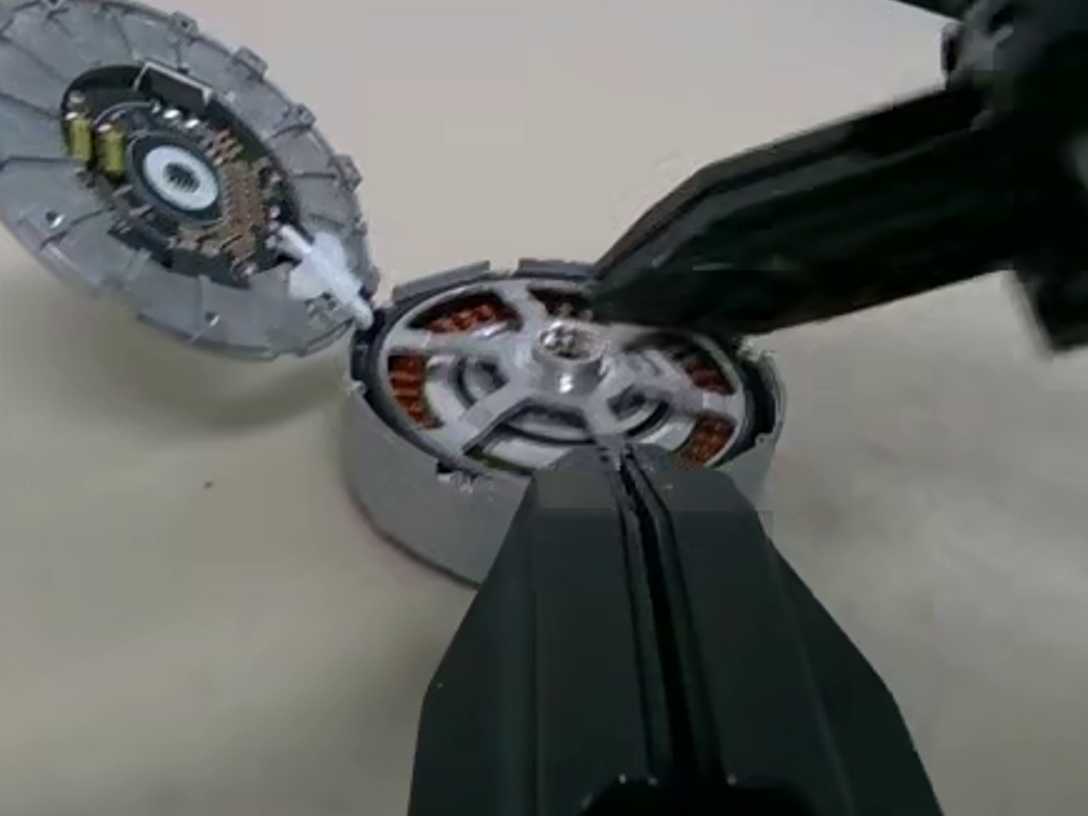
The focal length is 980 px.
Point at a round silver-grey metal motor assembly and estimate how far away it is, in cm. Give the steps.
Position in the image: (486, 376)
Endpoints: (345, 464), (719, 345)
Size in pixels = sqrt((719 - 345)^2 + (464 - 345)^2) = 392 px
Real size: about 8.1 cm
Depth = focal length * real size / size in pixels = 980 * 8.1 / 392 = 20.2 cm
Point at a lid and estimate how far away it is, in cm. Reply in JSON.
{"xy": [141, 153], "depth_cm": 19.2}
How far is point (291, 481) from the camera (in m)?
0.20
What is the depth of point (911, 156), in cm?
15.7
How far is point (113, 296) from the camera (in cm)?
16.9
